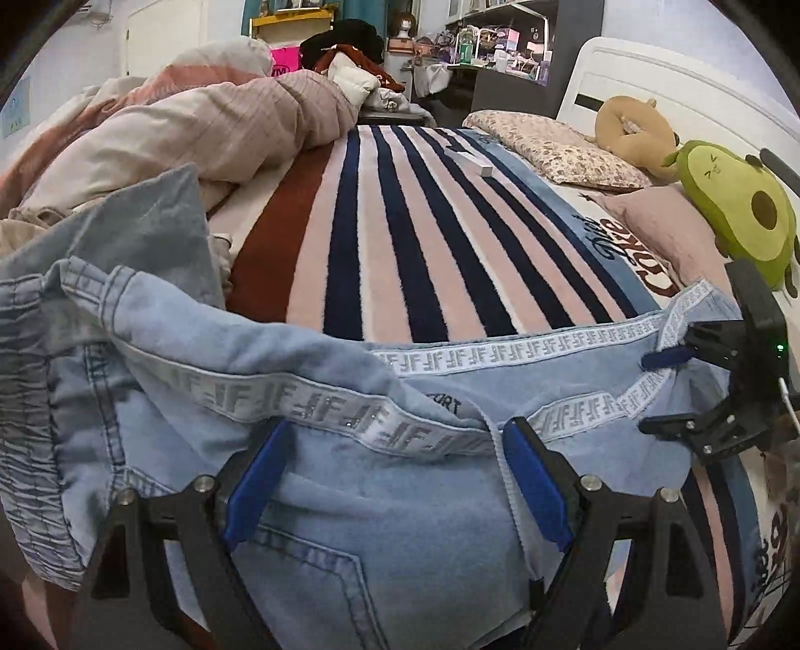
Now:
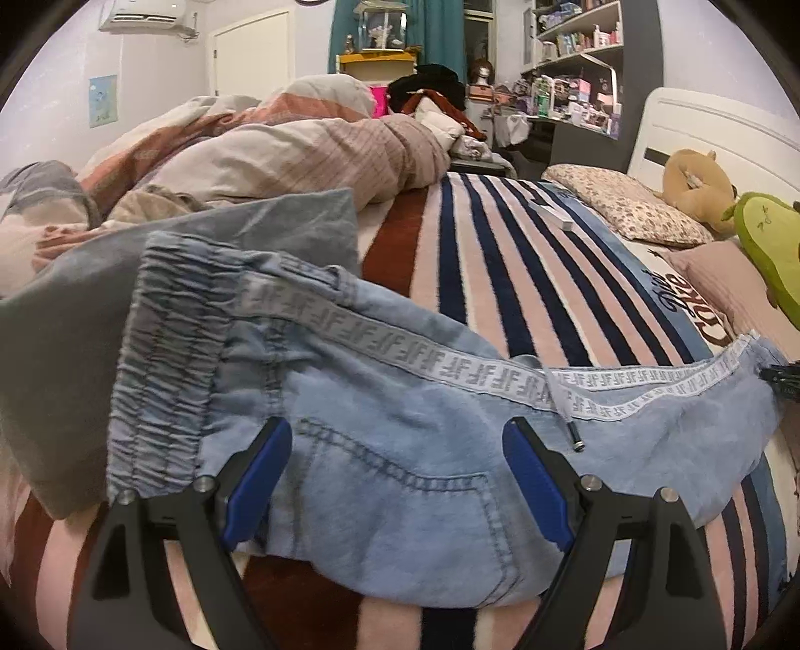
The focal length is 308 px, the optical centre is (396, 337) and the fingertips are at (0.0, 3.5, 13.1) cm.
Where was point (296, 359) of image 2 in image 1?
[116, 386]
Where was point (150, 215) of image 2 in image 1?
[14, 244]
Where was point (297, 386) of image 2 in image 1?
[127, 419]
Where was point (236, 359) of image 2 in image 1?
[64, 402]
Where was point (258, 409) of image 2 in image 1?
[101, 455]
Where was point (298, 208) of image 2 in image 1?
[128, 204]
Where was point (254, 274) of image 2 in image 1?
[55, 302]
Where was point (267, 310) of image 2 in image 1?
[77, 337]
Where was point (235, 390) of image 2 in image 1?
[74, 438]
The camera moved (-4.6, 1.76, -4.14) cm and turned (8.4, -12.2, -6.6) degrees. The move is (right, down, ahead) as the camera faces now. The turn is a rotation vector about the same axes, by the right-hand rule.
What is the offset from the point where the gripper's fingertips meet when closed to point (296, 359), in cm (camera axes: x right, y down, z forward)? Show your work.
Match in image 1: (116, 386)
Lens distortion: too large to triangulate
Estimated depth ≈ 15.7 cm
Right of the camera ≈ -5.3 cm
Down from the camera ≈ 1.2 cm
From the fingertips = (right, down, depth) - fingertips = (-5.3, 1.2, 15.7) - (0.0, 3.5, 13.1) = (-5.3, -2.3, 2.6) cm
Would the fingertips close on that exact spot? no
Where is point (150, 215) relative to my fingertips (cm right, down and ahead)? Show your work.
Match in image 1: (14, 244)
Lens distortion: too large to triangulate
Estimated depth ≈ 17.8 cm
Right of the camera ≈ -20.4 cm
Down from the camera ≈ -10.0 cm
From the fingertips = (right, down, depth) - fingertips = (-20.4, -10.0, 17.8) - (0.0, 3.5, 13.1) = (-20.4, -13.5, 4.7) cm
Would the fingertips close on that exact spot? no
